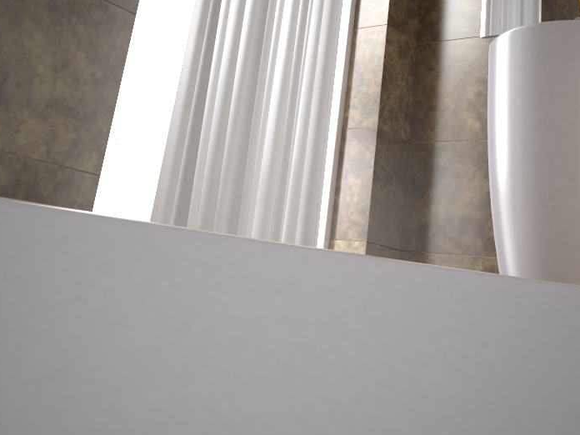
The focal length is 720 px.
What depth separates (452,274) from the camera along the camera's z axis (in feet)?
1.68

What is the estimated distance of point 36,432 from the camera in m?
0.36

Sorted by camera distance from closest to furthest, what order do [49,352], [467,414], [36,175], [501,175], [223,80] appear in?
[49,352]
[467,414]
[36,175]
[223,80]
[501,175]

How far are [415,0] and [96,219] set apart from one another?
226 centimetres

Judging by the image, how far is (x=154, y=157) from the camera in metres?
2.74

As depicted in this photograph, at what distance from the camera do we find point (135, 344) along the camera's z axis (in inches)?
16.0

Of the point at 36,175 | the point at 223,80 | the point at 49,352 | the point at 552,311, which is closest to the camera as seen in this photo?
the point at 49,352

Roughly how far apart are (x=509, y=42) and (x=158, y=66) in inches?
58.4

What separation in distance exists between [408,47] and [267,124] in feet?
2.72

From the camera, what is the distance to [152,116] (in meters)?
2.78

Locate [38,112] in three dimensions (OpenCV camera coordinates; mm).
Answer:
(-482, -198, 1389)

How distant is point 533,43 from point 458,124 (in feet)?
2.03

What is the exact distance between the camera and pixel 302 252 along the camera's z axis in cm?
49

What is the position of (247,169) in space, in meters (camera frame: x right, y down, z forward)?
(-0.10, -0.12, 1.77)

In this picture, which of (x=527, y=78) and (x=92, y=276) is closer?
(x=92, y=276)

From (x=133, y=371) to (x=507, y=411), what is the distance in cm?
22

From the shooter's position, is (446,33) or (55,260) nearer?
(55,260)

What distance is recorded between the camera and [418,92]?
8.10ft

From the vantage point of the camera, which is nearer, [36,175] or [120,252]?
[120,252]

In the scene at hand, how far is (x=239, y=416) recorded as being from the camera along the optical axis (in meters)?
0.41

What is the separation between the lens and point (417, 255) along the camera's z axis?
2.39 metres

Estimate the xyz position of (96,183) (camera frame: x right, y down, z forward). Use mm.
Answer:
(-394, -70, 1506)

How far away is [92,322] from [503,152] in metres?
1.56
